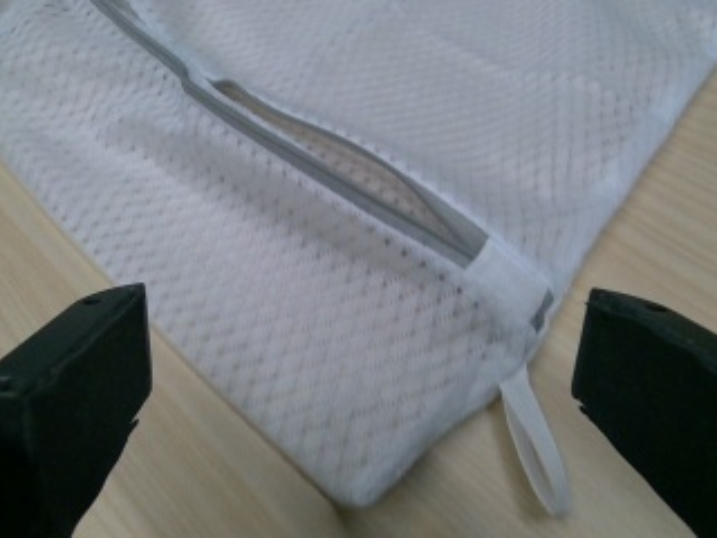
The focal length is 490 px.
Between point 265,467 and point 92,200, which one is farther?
point 92,200

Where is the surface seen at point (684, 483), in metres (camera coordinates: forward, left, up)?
(0.072, -0.045, -0.030)

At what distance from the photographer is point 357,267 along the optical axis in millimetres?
161

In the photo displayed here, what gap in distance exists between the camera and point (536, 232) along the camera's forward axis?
7.10 inches

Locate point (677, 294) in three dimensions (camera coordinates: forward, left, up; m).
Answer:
(0.176, -0.108, -0.009)

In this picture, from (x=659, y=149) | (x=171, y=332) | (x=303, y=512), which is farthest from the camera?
(x=659, y=149)

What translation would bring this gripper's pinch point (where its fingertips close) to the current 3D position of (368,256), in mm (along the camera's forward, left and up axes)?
(49, -5, 11)

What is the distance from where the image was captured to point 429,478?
13.3cm

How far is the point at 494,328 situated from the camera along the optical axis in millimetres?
158

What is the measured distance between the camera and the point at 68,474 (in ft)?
0.204

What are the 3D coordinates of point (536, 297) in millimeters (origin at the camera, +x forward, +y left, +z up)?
(160, -56, -9)

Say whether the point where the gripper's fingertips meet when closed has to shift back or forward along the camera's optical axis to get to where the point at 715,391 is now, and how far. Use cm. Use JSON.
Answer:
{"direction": "back", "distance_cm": 4.5}

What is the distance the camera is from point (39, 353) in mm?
63

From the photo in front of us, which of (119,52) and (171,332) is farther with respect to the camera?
(119,52)

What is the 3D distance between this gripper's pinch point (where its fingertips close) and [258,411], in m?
0.050

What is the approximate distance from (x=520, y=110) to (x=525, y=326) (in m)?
0.106

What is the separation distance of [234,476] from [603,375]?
93mm

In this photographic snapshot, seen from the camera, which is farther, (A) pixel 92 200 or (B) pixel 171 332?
(A) pixel 92 200

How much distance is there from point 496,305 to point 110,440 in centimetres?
12.1

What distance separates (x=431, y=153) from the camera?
194 millimetres

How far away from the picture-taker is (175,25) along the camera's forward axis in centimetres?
23.5

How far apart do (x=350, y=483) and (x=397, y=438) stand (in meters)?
0.018

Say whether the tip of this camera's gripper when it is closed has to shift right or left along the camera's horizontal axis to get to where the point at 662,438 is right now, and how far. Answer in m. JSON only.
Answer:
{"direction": "right", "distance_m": 0.046}

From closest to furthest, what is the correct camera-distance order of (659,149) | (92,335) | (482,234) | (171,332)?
(92,335), (171,332), (482,234), (659,149)

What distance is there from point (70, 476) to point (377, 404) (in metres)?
0.091

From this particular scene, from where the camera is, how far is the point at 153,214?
0.563ft

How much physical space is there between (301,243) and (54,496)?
0.112 meters
